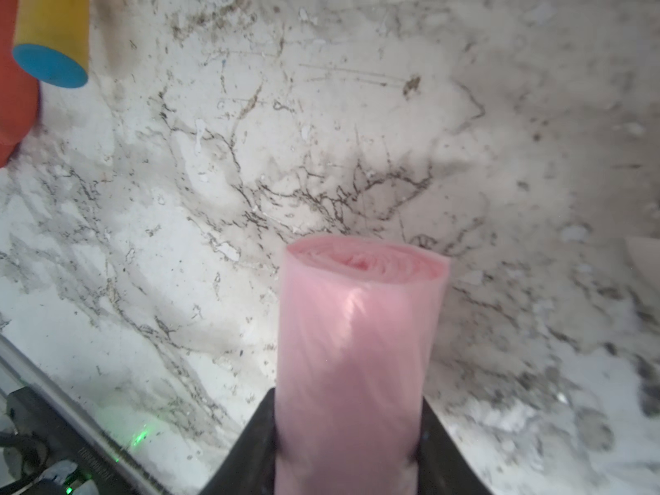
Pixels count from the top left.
range to the point at 313,435	71 mm
the point at 149,57 depth estimate	150 mm
the point at 430,472 depth from viewpoint	67 mm
